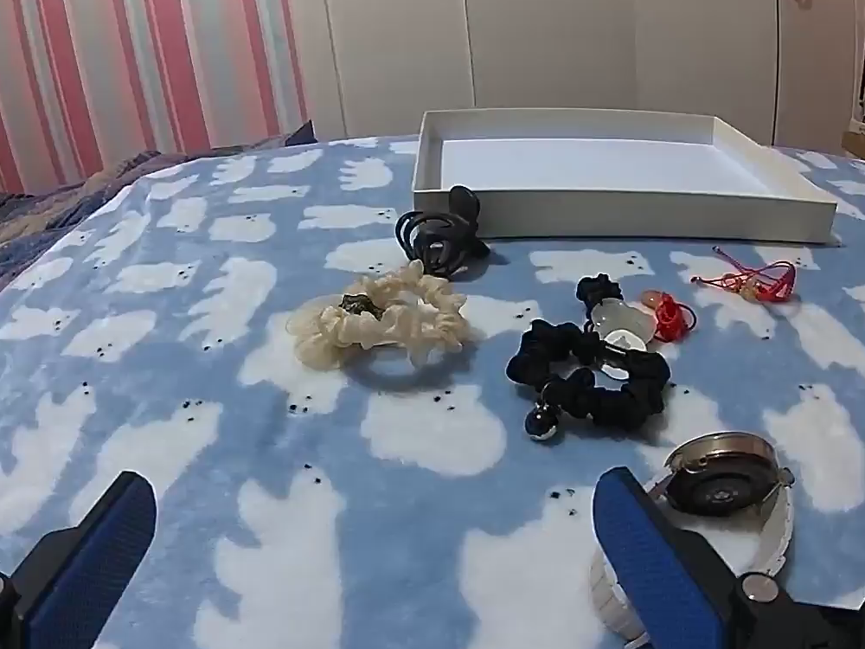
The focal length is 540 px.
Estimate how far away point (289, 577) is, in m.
0.163
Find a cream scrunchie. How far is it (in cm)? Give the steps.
Pixel: (325, 331)
Edge pixels: (295, 350), (465, 298)
Size in the image = sqrt((465 - 295)^2 + (350 - 298)^2) = 178 px
Real size: about 8.5 cm
Depth = focal length * real size / size in the image = 540 * 8.5 / 178 = 25.8 cm
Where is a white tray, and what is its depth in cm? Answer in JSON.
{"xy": [546, 171], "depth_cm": 44.0}
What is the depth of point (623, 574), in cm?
9.2
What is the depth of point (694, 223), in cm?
31.2
